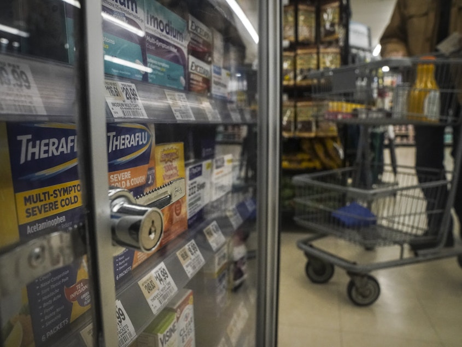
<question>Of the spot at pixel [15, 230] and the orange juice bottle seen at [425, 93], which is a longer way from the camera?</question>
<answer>orange juice bottle seen at [425, 93]</answer>
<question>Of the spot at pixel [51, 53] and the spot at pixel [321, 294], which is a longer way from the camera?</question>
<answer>spot at pixel [321, 294]</answer>
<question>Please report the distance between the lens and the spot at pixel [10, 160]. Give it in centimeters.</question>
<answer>57.0</answer>
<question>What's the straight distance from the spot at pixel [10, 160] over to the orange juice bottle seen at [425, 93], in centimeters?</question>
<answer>162.9</answer>
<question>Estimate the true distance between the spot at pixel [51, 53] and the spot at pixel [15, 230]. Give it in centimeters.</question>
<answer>24.8</answer>
